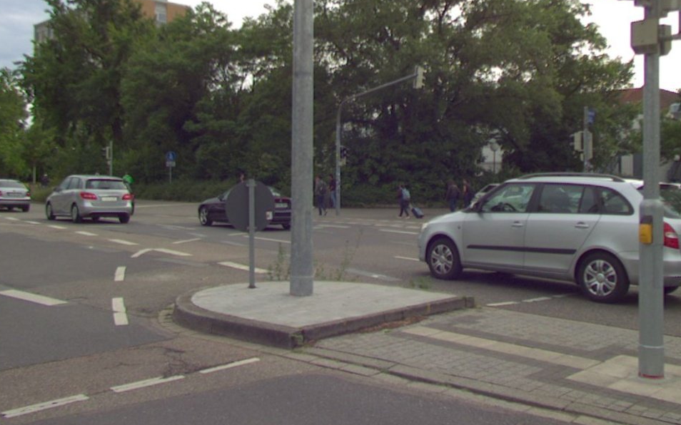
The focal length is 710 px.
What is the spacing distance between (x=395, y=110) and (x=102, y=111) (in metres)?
28.6

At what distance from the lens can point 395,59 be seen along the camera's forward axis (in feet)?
114

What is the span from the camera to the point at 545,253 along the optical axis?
29.2ft

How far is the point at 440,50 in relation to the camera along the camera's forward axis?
37.2m

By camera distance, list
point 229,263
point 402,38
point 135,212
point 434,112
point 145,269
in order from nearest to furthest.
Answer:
point 145,269, point 229,263, point 135,212, point 402,38, point 434,112

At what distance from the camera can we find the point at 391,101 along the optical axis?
36592 mm

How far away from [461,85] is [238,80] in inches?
613

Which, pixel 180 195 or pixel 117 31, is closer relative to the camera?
pixel 180 195

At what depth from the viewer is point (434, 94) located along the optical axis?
40726 millimetres

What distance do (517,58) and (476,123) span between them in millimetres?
6812

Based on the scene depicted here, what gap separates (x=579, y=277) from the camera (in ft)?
28.1

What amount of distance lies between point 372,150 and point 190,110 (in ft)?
53.2

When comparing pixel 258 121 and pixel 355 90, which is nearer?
pixel 355 90

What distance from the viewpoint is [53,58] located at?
183 feet

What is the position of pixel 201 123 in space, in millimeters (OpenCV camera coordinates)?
(-8189, -5122, 41817)

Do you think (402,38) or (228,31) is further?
(228,31)

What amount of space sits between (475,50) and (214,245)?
24.0m

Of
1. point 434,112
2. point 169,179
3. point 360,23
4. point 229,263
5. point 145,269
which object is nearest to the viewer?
point 145,269

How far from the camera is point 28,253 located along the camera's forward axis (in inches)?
568

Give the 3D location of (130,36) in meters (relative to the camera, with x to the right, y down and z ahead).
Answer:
(-17.63, -14.33, 58.99)

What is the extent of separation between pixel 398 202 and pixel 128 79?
2165cm

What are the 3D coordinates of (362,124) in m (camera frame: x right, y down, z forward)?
(1.34, -5.32, 43.60)

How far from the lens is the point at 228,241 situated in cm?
1808
